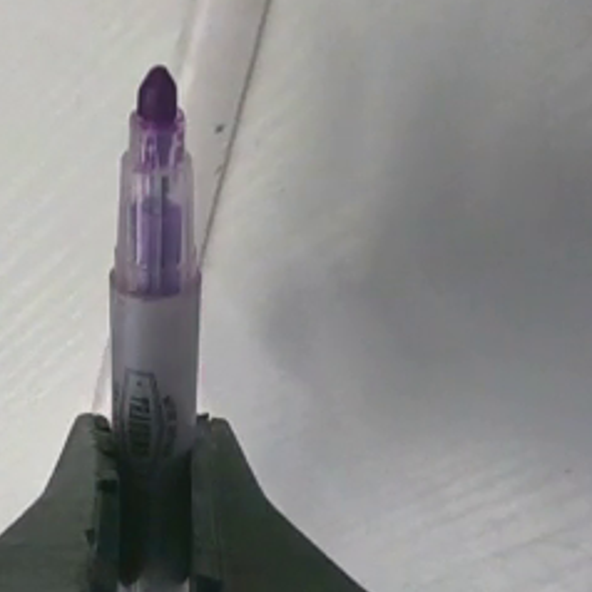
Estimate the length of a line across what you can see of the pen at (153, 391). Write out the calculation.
Actual size ≈ 1.1 cm
Edge pixels: (112, 390), (194, 393)
Size in pixels = √((194 − 112)² + (393 − 390)²) = 82 px
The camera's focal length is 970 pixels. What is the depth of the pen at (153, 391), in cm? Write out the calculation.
Depth = focal length × actual size / size in pixels = 970 × 1.1 / 82 = 13.0 cm
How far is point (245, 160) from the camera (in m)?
0.169
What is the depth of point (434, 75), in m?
0.150
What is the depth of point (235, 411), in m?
0.183
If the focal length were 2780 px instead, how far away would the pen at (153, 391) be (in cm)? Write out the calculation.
Depth = focal length × actual size / size in pixels = 2780 × 1.1 / 82 = 37.3 cm
